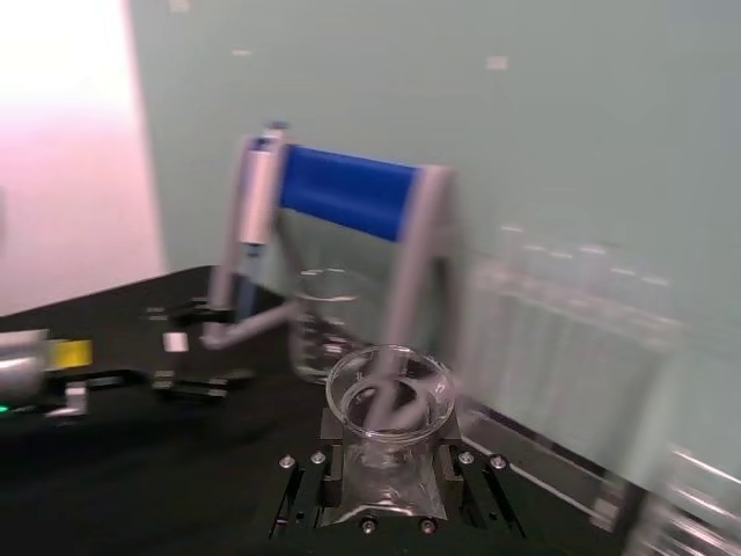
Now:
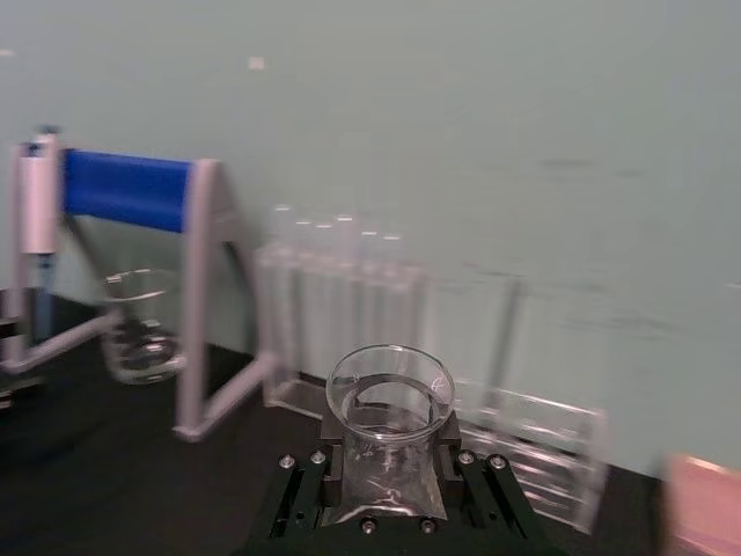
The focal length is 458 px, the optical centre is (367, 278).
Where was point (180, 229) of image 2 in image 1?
[394, 237]
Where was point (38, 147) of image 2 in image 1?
[266, 142]
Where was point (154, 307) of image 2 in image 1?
[347, 311]
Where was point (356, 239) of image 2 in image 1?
[601, 275]
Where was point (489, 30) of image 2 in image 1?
out of view
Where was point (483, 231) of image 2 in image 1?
out of view
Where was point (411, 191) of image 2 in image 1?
[680, 225]
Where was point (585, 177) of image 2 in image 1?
out of view
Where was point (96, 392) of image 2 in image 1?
[280, 383]
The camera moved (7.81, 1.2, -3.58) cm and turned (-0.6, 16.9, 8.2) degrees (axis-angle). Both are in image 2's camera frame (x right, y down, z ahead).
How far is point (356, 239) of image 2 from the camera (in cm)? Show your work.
In image 1: (601, 275)
Lens distortion: small
With the camera's turn undone = (601, 275) rotated by (0.6, -16.9, -8.2) degrees = (447, 250)
Disparity in x = 447 − 356 = 91 px
Pixels from centre = 447 − 367 = 80 px
Depth = (focal length × move right − pixels from centre × move ahead) ÷ disparity = (458 × 7.81 − 80 × (-3.58)) ÷ 91 = (3576.98 − (-286.4)) ÷ 91 = 3863.38 ÷ 91 = 42.5 cm
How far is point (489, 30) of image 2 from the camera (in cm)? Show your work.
In image 1: out of view, so can't triangulate
Estimated depth ≈ 35.8 cm
